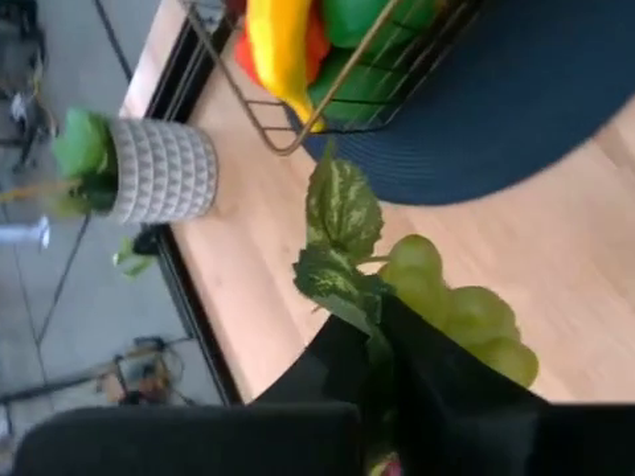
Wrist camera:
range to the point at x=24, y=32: 4.01 m
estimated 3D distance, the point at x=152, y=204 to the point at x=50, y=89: 4.16 m
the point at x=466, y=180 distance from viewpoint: 0.32 m
